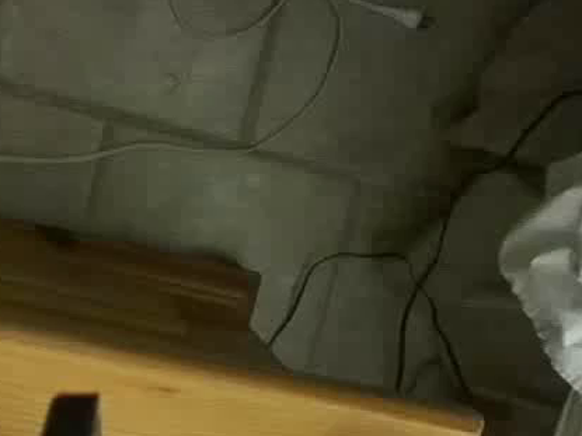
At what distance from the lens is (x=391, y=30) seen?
1229 mm

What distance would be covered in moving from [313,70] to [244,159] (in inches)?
5.06

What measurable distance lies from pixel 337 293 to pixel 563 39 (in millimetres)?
385

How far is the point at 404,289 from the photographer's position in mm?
1232

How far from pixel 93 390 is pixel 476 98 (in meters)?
0.813

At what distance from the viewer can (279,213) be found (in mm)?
1246

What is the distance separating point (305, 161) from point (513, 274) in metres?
0.421

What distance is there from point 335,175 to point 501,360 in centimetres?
29.8

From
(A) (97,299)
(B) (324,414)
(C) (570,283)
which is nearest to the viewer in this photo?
(B) (324,414)

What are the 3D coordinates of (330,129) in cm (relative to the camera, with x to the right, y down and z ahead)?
(4.4, -10.3, 123.7)

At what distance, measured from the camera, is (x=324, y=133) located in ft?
4.058

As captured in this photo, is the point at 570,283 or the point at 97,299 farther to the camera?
the point at 97,299

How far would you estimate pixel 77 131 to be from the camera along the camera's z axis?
1.177m

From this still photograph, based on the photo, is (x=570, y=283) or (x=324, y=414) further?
(x=570, y=283)

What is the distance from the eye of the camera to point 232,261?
1.247 meters

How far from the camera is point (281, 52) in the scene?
47.55 inches

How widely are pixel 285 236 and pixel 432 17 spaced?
0.304 meters

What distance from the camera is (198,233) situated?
1.232 meters

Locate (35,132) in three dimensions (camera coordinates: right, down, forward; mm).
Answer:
(-294, -98, 1168)

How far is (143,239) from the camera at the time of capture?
1220mm

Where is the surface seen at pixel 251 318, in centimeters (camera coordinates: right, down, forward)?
(-4.9, 12.4, 124.9)

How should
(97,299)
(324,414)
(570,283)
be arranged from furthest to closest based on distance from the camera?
(97,299) > (570,283) > (324,414)
